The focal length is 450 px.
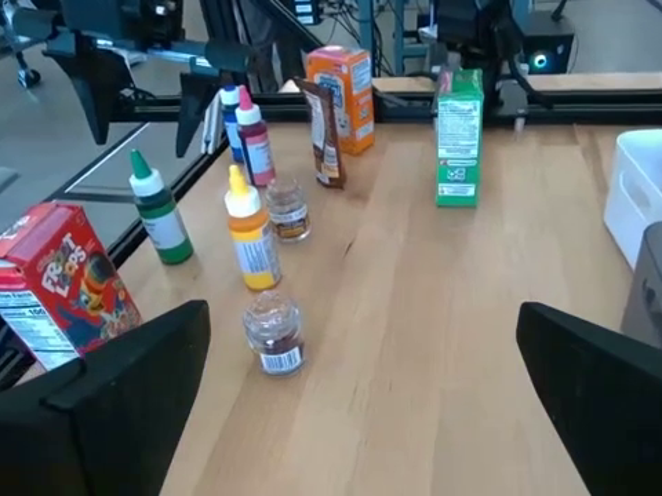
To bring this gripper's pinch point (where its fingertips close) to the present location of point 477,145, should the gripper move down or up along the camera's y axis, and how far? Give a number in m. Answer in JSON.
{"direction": "up", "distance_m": 0.115}

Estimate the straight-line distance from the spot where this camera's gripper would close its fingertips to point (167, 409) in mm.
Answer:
49

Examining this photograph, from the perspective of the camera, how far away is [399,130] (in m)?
0.634

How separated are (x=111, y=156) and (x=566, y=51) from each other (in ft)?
8.257

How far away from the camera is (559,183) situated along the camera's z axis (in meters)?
0.489

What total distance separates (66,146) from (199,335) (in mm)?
3321

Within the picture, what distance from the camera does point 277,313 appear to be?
307 mm

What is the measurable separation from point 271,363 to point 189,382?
0.771ft

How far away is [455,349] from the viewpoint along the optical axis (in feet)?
1.106

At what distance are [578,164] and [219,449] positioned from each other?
1.570 feet

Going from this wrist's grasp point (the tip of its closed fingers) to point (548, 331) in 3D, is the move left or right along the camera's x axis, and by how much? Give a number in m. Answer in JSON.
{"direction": "right", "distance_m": 0.037}

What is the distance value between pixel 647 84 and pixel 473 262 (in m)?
0.484

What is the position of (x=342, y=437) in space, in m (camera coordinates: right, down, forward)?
(0.008, 0.124, 0.292)

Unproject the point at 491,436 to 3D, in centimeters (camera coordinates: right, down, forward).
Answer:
(10.1, 11.9, 28.3)

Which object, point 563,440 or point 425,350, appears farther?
point 425,350

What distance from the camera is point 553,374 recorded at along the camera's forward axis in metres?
0.093

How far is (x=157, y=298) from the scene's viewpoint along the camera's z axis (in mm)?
416

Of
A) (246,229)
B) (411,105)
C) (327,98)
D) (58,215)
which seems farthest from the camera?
(411,105)

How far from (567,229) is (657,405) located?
40.3 cm

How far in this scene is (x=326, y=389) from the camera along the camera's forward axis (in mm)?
322

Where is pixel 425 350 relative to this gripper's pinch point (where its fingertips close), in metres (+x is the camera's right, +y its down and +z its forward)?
(0.062, 0.060, 0.229)

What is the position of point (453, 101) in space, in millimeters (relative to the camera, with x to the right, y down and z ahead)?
(110, -133, 403)

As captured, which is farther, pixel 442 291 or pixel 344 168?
pixel 344 168

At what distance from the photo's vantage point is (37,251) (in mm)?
284

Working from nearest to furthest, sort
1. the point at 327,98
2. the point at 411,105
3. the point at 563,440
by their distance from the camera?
the point at 563,440 → the point at 327,98 → the point at 411,105

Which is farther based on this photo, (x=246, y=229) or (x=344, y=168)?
(x=344, y=168)

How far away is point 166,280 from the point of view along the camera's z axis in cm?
43.5
